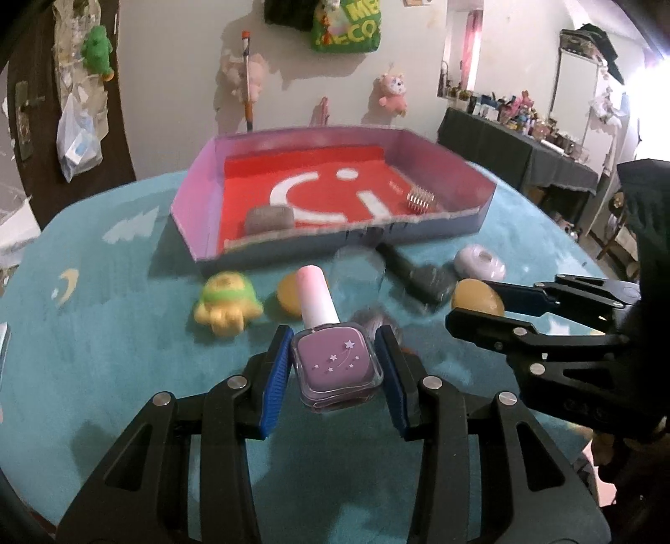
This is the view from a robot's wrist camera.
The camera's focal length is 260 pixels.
Operator: How big is the depth gap between pixel (122, 274) and pixel (340, 470)?
A) 2.6 in B) 1.3 in C) 1.9 in D) 3.7 in
Robot: D)
Operator: camera to pixel (465, 121) distance pls
A) 96.4 in B) 45.7 in C) 21.7 in
Robot: B)
Operator: In three-dimensional space, how far apart are pixel (116, 255) and pixel (204, 83)?
A) 181.3 in B) 363.1 in C) 90.5 in D) 45.2 in
Robot: D)
Operator: What's the depth to pixel (204, 83)?
A) 76.1 in B) 165.8 in C) 35.0 in D) 361.0 in
Robot: C)
Operator: If you measured from the camera, would pixel (279, 452) or pixel (116, 255) be closer?
A) pixel (279, 452) B) pixel (116, 255)
Robot: A)
Operator: Work out how far pixel (404, 315) is from the camera's viewpoint.
A) 7.5 in B) 4.3 in C) 13.0 in
Robot: A)
Operator: In three-dimensional space, how far apart are pixel (279, 452) and pixel (404, 315)?
A) 5.2 in B) 0.8 in C) 1.5 in D) 2.8 in
Robot: A)
